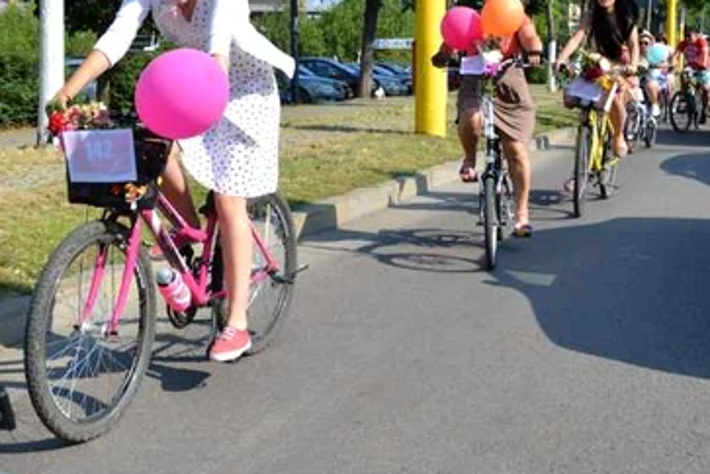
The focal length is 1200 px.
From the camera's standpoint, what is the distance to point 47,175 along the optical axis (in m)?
10.6

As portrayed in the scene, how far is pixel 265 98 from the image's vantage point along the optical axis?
16.3 feet

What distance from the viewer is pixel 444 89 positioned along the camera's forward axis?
1505cm

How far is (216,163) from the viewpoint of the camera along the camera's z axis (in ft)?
15.7

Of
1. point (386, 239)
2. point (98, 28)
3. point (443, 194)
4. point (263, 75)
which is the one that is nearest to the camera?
point (263, 75)

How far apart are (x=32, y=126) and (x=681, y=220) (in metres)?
13.2

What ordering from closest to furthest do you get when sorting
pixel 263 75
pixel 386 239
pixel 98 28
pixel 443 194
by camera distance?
pixel 263 75, pixel 386 239, pixel 443 194, pixel 98 28

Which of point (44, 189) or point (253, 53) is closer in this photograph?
point (253, 53)

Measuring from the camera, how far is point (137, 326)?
14.6 ft

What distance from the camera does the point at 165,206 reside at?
4636mm

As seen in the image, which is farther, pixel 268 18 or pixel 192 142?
pixel 268 18

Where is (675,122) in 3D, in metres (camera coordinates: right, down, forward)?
(5.60, -2.02, 21.38)

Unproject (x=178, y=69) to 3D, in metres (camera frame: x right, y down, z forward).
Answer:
(-0.62, -0.59, 4.18)

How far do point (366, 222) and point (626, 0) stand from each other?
319 centimetres

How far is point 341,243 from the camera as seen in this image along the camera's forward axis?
8.56m

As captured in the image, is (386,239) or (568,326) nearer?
(568,326)

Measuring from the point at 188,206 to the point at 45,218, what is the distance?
3.51 m

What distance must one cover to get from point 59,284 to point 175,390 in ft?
3.41

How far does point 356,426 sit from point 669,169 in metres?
10.1

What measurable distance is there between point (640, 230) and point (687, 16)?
73.1 metres

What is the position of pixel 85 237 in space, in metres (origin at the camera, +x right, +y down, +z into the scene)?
(-0.94, 0.00, 4.16)

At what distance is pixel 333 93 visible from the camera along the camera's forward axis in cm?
4040

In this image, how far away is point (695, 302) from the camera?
665 centimetres
